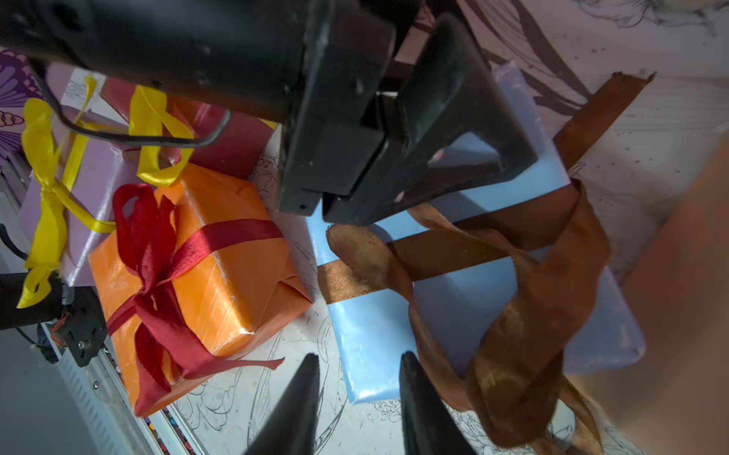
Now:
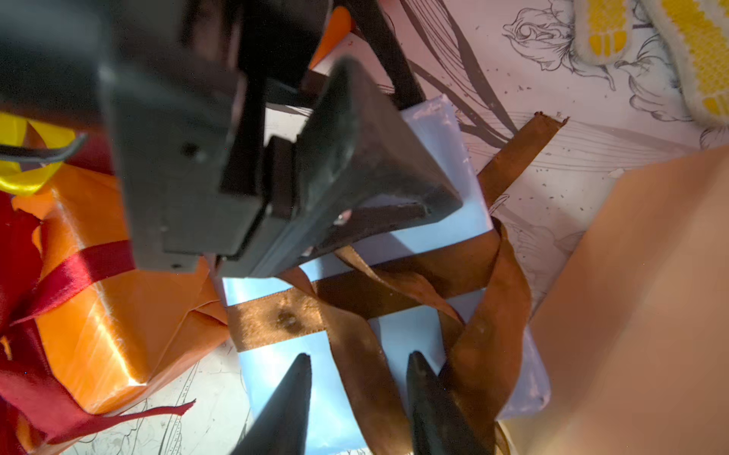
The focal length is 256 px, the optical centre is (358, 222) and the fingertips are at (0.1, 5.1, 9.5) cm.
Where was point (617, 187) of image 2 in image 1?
[722, 145]
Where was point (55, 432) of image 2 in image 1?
[189, 368]
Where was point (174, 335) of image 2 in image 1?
[269, 298]
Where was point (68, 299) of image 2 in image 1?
[195, 265]
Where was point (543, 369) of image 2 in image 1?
[636, 324]
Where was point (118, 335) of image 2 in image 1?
[231, 293]
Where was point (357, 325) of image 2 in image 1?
[434, 276]
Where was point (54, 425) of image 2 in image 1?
[188, 362]
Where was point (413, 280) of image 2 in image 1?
[488, 232]
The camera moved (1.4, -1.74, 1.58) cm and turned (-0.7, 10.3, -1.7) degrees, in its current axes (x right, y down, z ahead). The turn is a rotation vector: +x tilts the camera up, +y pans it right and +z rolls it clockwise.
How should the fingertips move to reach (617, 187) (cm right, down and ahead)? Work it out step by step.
In image 1: (722, 145)
Lens distortion: small
Corrected for the turn = (722, 145) rotated by (0.7, -10.3, 1.7) degrees = (613, 165)
Shift in y = 165 - 187 = -22 px
Pixels from centre = 165 - 222 = -57 px
Depth = (focal length · move down - pixels from centre · move ahead) / shift = (256 · (-1.74) - (-57) · 1.58) / (-22) = (-445.44 - (-90.06)) / (-22) = -355.38 / (-22) = 16.2 cm
Right of the camera ≈ 16.5 cm
Down from the camera ≈ -2.0 cm
Offset = (right, down, depth) - fingertips = (16.5, -2.0, 16.2) - (0.1, 5.1, 9.5) = (16.4, -7.1, 6.7) cm
Between the fingers? no
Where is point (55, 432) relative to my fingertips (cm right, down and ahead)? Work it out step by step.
In image 1: (189, 368)
Lens distortion: small
Corrected for the turn = (189, 368) rotated by (0.7, -10.3, 1.7) degrees = (110, 380)
Shift in x = 110 - 55 = 55 px
Pixels from centre = 110 - 358 = -248 px
Depth = (focal length · move right - pixels from centre · move ahead) / shift = (256 · 1.4 - (-248) · 1.58) / 55 = (358.4 - (-391.84)) / 55 = 750.24 / 55 = 13.6 cm
Right of the camera ≈ -16.1 cm
Down from the camera ≈ 10.4 cm
Offset = (right, down, depth) - fingertips = (-16.1, 10.4, 13.6) - (0.1, 5.1, 9.5) = (-16.2, 5.3, 4.1) cm
Between the fingers? no
